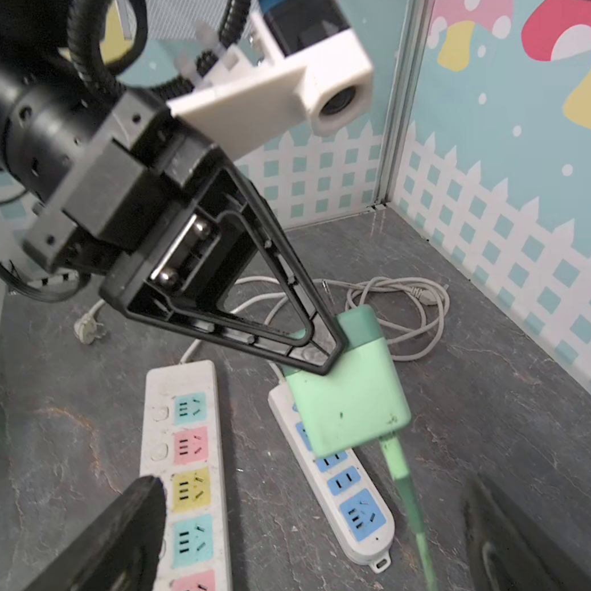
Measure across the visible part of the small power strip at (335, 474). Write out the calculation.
Actual size ≈ 5.4 cm
Opposite edges: (311, 487), (360, 463)
Size in the image = √((360 - 311)² + (487 - 463)²) = 55 px
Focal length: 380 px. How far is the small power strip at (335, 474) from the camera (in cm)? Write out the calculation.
Depth = focal length · actual size / size in the image = 380 · 5.4 / 55 = 37.3 cm
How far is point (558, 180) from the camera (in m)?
0.54
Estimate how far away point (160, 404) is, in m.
0.43
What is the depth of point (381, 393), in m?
0.14
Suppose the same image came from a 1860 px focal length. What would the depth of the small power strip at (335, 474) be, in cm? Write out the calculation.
Depth = focal length · actual size / size in the image = 1860 · 5.4 / 55 = 182.6 cm
